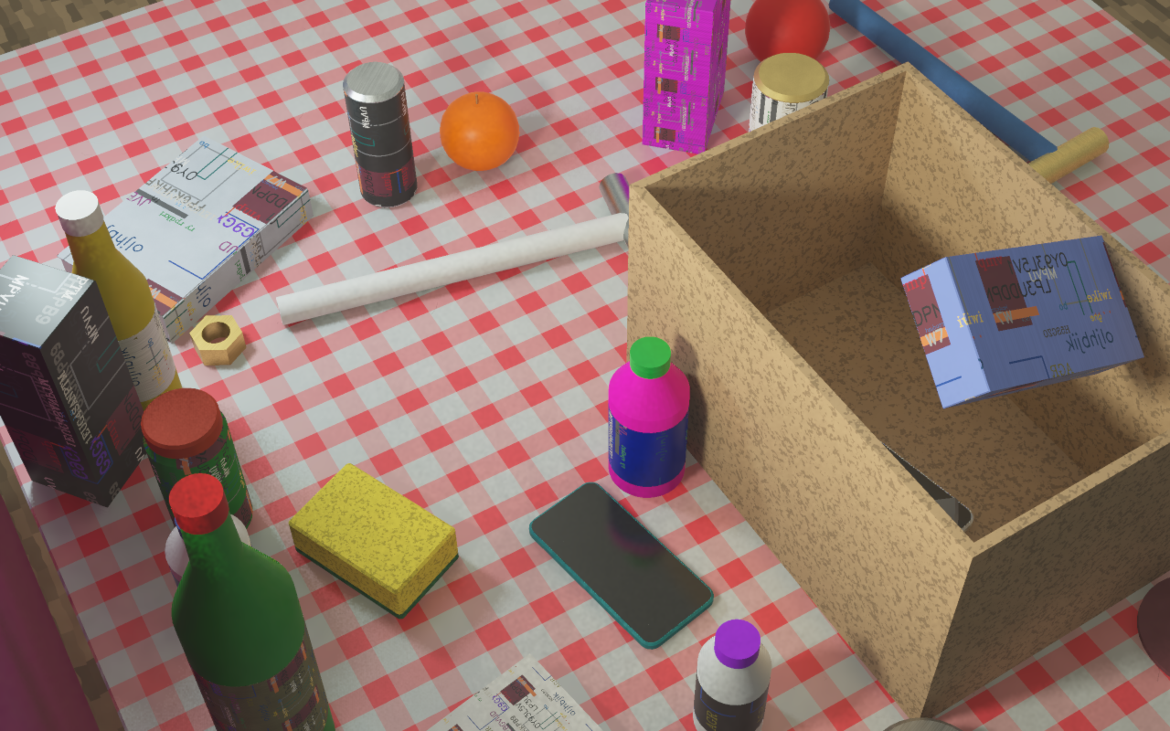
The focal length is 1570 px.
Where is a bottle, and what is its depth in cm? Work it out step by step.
Pixel: (648, 421)
Opposite edges: (608, 415), (687, 418)
Size in pixels = √((687 - 608)² + (418 - 415)²) = 79 px
Real size ≈ 6.0 cm
Distance = focal length · real size / size in pixels = 1570 · 6.0 / 79 = 119.2 cm
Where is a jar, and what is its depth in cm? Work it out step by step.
Pixel: (194, 446)
Opposite edges: (155, 475), (235, 451)
Size in pixels = √((235 - 155)² + (475 - 451)²) = 84 px
Real size ≈ 5.9 cm
Distance = focal length · real size / size in pixels = 1570 · 5.9 / 84 = 110.3 cm
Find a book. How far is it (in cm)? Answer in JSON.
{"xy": [203, 228], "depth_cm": 138.5}
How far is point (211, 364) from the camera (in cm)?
132.9
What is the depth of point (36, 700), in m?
1.140
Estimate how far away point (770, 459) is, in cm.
113.6
